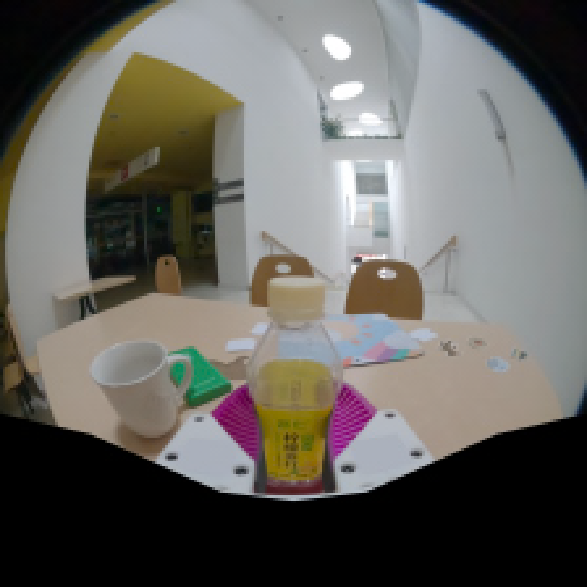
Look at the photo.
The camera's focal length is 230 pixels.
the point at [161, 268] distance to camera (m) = 1.52
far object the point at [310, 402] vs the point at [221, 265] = point at [221, 265]
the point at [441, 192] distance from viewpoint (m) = 2.64
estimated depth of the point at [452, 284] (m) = 2.68
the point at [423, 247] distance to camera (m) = 3.88
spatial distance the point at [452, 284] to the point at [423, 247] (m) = 1.44
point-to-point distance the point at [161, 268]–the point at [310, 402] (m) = 1.76
